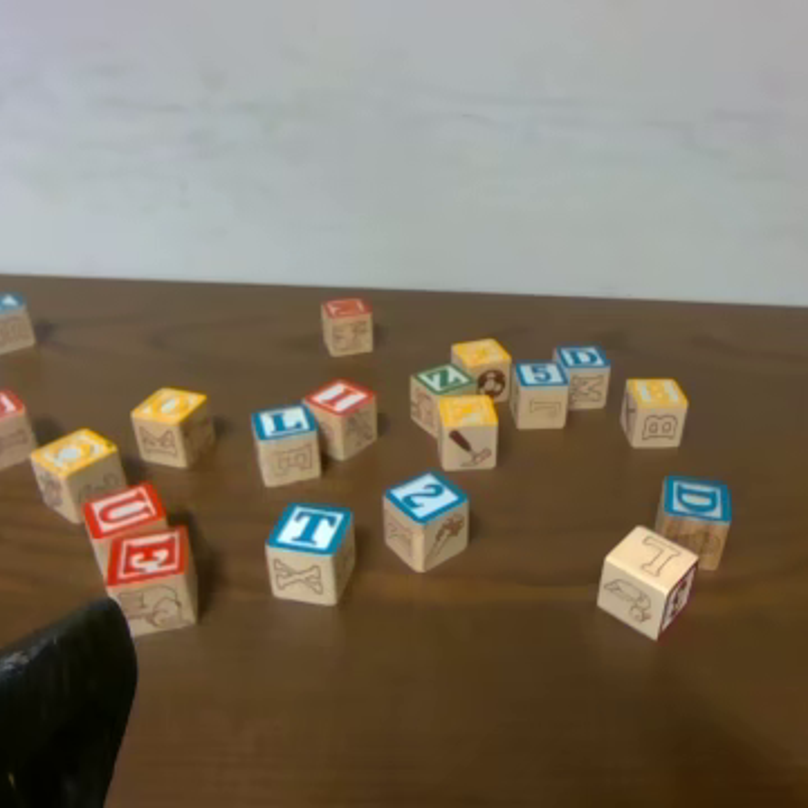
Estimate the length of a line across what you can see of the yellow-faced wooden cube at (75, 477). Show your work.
Actual size ≈ 4.1 cm
Opposite edges: (40, 493), (118, 458)
Apparent size = √((118 − 40)² + (493 − 458)²) = 85 px
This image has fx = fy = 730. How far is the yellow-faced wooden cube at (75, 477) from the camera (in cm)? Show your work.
Depth = focal length × actual size / apparent size = 730 × 4.1 / 85 = 35.2 cm
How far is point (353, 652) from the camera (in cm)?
29.9
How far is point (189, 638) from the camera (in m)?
0.30
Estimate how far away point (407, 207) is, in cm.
58.7
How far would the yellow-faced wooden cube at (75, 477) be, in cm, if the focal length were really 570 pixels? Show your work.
Depth = focal length × actual size / apparent size = 570 × 4.1 / 85 = 27.5 cm
